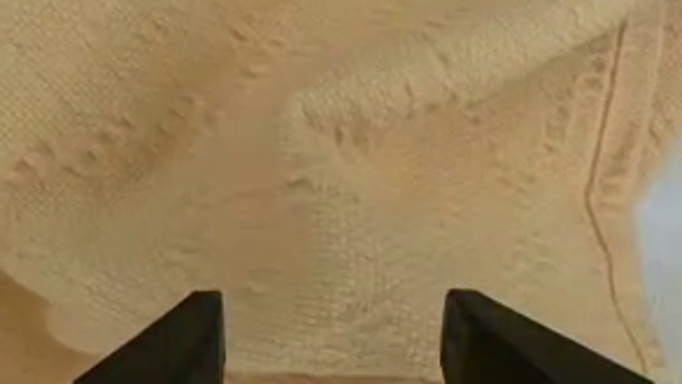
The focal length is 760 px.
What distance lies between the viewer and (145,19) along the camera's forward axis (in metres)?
0.194

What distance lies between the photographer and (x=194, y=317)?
92mm

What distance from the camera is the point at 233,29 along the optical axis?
0.668ft

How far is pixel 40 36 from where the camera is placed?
0.588 feet

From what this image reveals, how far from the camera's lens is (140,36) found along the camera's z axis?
0.193 metres

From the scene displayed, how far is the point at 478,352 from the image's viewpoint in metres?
0.092

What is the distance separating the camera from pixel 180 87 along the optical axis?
195 mm
